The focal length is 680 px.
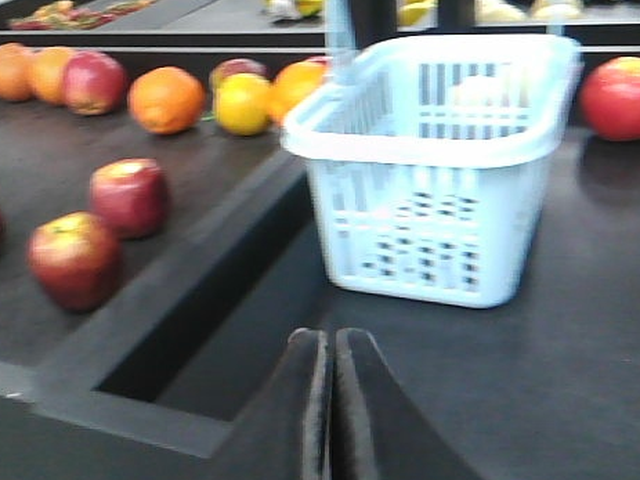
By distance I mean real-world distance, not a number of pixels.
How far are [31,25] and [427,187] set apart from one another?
1.498 meters

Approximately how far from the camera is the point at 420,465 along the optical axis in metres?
0.077

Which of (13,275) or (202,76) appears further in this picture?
(202,76)

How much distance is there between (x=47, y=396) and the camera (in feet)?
1.345

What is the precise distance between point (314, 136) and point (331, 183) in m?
0.046

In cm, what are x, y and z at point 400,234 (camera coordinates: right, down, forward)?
(6.1, -0.4, 52.4)

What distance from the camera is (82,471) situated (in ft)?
1.346

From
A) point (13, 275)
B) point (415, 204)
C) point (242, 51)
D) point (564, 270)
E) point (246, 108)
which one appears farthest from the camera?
point (242, 51)

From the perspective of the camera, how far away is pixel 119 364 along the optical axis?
433 millimetres

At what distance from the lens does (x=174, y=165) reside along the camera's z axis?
2.881ft

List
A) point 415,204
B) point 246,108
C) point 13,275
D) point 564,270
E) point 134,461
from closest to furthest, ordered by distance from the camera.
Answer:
point 134,461 → point 415,204 → point 564,270 → point 13,275 → point 246,108

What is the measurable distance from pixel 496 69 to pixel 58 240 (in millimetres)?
441

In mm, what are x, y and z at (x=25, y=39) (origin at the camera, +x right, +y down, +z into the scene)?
(-586, -400, 1366)

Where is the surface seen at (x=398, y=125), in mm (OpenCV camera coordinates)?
(84, -123, 727)

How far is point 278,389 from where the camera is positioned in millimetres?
96

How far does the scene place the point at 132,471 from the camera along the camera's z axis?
1.269ft

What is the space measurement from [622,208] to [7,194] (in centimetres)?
70.4

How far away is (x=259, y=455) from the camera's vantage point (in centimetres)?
7.9

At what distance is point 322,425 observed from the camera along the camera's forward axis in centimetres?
9.1

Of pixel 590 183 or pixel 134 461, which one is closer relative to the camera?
pixel 134 461

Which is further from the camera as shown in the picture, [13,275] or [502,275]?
[13,275]

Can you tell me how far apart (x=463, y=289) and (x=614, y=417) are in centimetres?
14.2

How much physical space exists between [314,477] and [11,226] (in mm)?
779
